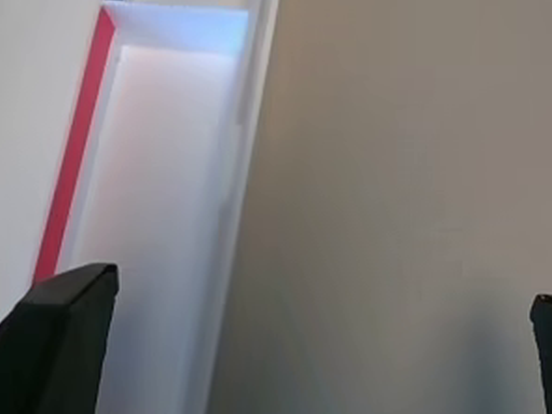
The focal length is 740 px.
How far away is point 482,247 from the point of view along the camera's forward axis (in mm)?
154

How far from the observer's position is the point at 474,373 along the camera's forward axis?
0.145m

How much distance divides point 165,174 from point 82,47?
38mm

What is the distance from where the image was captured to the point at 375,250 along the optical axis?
15.6 cm

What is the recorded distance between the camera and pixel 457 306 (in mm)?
150

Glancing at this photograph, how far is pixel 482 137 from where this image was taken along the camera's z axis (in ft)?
0.534

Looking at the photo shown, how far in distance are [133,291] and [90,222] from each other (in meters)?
0.020

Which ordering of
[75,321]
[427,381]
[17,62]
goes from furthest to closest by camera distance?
[17,62]
[427,381]
[75,321]

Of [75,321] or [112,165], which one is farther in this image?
[112,165]

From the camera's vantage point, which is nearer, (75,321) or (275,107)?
(75,321)

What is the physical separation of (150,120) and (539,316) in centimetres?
10.0

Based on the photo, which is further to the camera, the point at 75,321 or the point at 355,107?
the point at 355,107

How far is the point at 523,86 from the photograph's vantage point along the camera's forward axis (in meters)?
0.166

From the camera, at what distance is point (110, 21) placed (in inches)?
7.21

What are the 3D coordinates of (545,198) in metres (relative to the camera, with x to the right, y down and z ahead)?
(0.057, -0.002, 0.156)

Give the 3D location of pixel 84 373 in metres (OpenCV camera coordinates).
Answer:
(-0.028, 0.024, 0.105)

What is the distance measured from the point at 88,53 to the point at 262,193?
5.3 centimetres

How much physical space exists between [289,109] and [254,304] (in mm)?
47

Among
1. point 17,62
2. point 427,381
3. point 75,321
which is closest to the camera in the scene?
point 75,321

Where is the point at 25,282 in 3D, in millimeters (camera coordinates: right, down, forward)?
(-56, 17, 163)

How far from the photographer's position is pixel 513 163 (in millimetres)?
160

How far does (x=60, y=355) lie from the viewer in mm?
93
